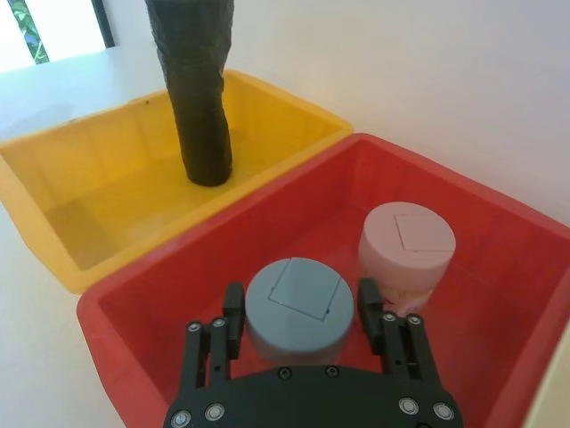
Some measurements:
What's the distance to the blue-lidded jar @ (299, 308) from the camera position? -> approximately 15.7 cm
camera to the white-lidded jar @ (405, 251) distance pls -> approximately 18.3 cm
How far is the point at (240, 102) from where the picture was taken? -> approximately 39.2 cm
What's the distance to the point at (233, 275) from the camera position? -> approximately 26.0 cm
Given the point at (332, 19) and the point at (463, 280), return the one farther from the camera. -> the point at (332, 19)
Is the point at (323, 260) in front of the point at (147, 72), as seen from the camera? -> yes
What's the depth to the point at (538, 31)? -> approximately 23.7 cm
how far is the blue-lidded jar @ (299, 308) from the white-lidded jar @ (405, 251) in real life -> approximately 6.6 cm
